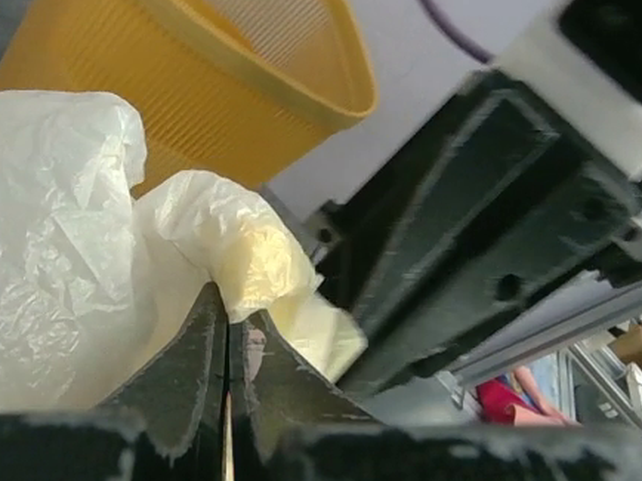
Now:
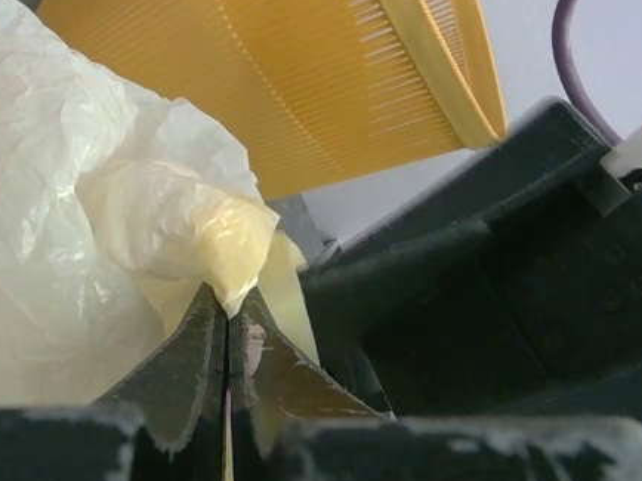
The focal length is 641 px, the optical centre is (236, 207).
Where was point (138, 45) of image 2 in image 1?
hidden
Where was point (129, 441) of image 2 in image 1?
on the gripper
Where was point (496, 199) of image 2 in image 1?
moved
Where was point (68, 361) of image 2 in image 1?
out of view
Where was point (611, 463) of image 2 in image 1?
on the gripper
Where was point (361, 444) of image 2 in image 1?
on the gripper
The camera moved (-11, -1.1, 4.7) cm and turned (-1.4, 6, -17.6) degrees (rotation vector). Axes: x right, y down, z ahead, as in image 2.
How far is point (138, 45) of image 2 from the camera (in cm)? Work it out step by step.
In image 1: hidden, so can't triangulate
Depth ≈ 40.5 cm
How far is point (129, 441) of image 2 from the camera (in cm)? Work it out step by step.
In image 1: it moves with the camera, so can't triangulate
Depth ≈ 3.4 cm
